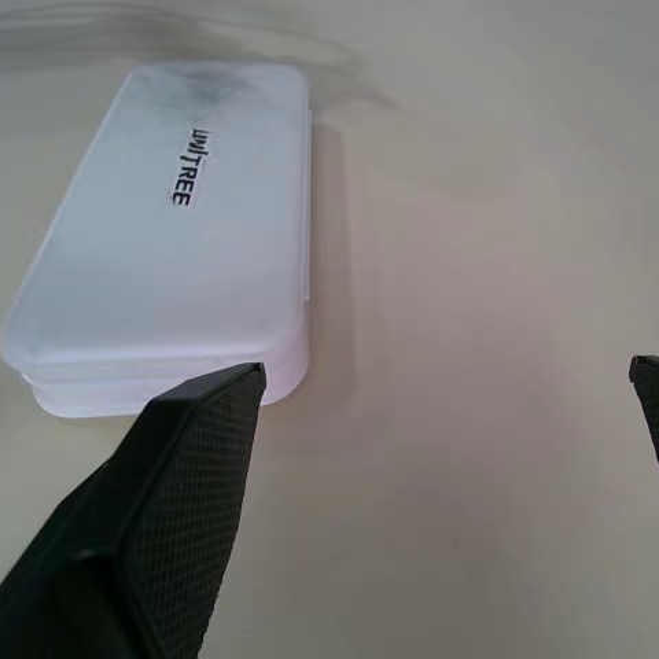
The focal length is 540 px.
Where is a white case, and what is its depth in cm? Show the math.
Pixel: (165, 278)
Edge pixels: (45, 238), (307, 240)
Size in pixels = √((307 - 45)² + (240 - 238)²) = 262 px
Real size ≈ 8.1 cm
Depth = focal length · real size / size in pixels = 540 · 8.1 / 262 = 16.7 cm
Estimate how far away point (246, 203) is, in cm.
18.7
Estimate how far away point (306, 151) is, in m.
0.216
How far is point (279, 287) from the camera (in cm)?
16.5
